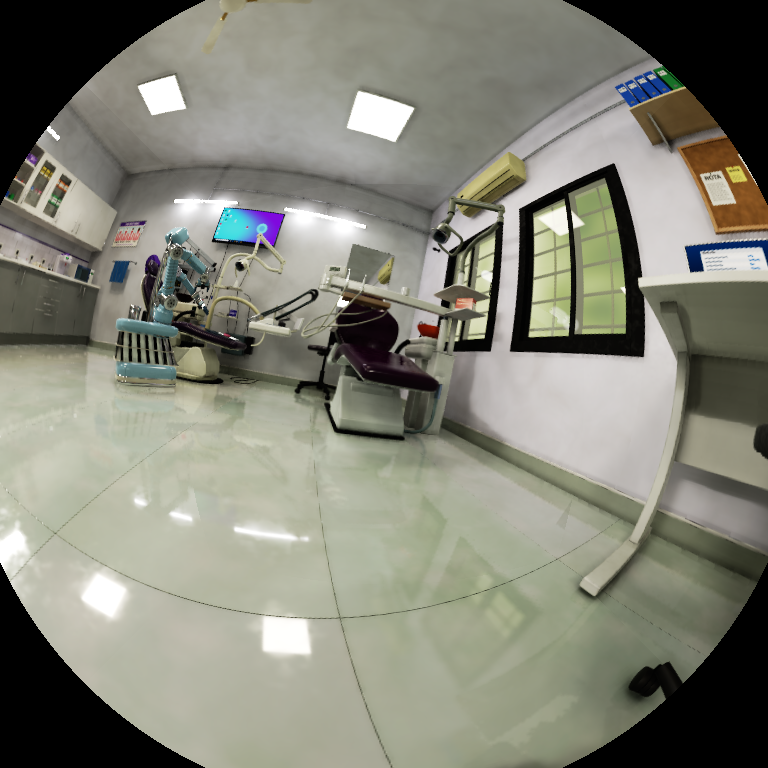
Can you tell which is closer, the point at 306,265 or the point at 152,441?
the point at 152,441

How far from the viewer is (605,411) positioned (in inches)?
35.22

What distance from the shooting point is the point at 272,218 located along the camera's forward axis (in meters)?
2.574

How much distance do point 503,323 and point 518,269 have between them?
438mm

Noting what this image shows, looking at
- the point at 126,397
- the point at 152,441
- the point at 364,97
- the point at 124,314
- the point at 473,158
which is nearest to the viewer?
the point at 152,441

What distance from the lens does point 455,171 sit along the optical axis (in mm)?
2284

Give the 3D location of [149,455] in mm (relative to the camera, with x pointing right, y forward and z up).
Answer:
(-777, 568, -237)

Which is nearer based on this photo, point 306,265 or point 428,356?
point 428,356

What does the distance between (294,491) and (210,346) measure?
286.7 cm

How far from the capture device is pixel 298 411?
1791mm

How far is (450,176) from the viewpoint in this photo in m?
2.402

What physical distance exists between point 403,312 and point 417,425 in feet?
6.322

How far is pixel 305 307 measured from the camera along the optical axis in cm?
299.7

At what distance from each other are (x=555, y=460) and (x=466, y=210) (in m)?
2.482

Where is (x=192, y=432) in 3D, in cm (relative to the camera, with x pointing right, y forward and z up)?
(-82.8, 87.4, -21.0)

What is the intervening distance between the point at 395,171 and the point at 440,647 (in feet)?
12.850

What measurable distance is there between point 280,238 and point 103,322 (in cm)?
305.4

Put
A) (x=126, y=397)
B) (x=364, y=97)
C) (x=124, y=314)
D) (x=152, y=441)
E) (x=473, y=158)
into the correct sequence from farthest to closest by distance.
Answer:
1. (x=124, y=314)
2. (x=473, y=158)
3. (x=364, y=97)
4. (x=126, y=397)
5. (x=152, y=441)

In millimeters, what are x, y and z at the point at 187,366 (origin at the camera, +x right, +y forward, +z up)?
(-1791, 1844, 160)

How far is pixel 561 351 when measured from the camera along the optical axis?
1198 mm

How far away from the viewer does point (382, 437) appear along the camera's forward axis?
61.03 inches

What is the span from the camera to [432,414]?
1.833 meters

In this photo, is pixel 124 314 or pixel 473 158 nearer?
pixel 473 158
